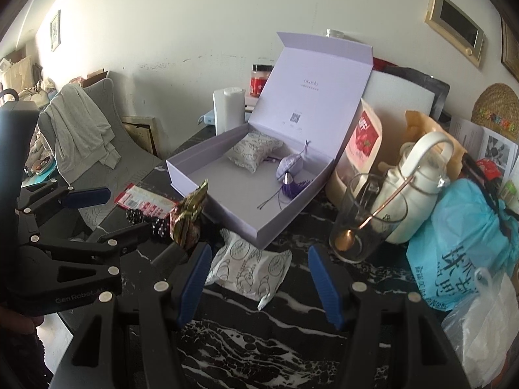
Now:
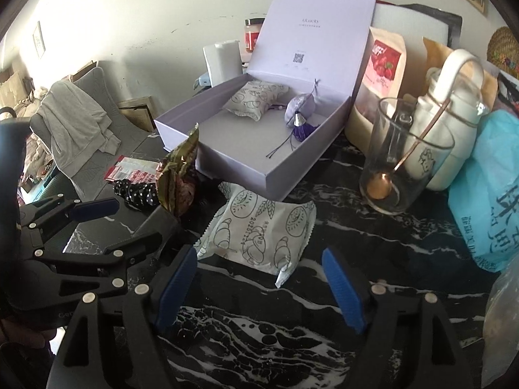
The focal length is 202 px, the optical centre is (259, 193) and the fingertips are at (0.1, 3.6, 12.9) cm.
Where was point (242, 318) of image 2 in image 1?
[231, 330]
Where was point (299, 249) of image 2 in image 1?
[276, 284]
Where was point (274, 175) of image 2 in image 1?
[264, 229]
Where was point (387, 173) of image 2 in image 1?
[353, 229]
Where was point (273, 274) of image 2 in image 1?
[256, 300]
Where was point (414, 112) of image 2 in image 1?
[383, 182]
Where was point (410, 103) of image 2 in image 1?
[380, 175]
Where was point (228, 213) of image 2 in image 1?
[228, 256]
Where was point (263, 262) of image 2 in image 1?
[250, 291]
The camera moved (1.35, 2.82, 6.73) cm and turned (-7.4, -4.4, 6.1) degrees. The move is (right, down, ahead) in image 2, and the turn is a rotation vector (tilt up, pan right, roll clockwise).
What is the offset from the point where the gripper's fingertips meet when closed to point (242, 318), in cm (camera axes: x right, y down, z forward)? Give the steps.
Same point in image 1: (231, 330)
Lens distortion: too large to triangulate
Depth by eye ≈ 15.1 cm
Right of the camera ≈ -1.4 cm
Down from the camera ≈ 10.9 cm
From the fingertips = (right, down, depth) - fingertips = (-1.4, 10.9, 15.1) - (0.1, 3.6, 12.9) = (-1.5, 7.3, 2.2) cm
Would closing now pinch that exact spot? no
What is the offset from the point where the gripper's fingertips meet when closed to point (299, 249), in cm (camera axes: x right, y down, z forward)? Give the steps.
Same point in image 1: (276, 284)
Lens distortion: small
Corrected for the turn = (276, 284) rotated by (7.4, 4.4, -6.1) degrees = (298, 252)
Parallax in y = 252 - 249 = 3 px, too small to triangulate
Depth by eye ≈ 15.9 cm
Right of the camera ≈ 3.3 cm
Down from the camera ≈ 4.6 cm
From the fingertips = (right, down, depth) - fingertips = (3.3, 4.6, 15.9) - (0.1, 3.6, 12.9) = (3.2, 1.0, 3.0) cm
Would closing now pinch that exact spot? no
